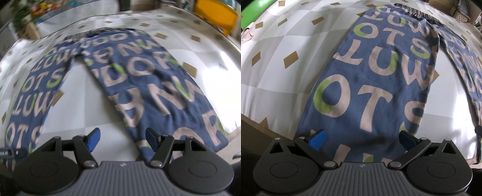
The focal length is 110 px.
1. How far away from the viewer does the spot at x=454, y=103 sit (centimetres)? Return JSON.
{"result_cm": 18.0}
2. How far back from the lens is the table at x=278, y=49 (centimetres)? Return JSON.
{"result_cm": 23.5}
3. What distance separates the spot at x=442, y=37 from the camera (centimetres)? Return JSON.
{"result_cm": 22.5}
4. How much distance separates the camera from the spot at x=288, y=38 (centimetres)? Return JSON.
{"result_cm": 24.7}
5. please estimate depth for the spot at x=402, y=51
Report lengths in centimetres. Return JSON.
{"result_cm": 21.1}
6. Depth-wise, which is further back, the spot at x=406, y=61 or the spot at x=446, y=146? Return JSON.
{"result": "spot at x=406, y=61"}
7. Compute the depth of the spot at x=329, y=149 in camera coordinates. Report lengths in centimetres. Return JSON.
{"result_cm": 14.8}
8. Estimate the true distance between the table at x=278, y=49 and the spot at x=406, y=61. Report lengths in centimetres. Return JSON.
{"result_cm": 34.8}
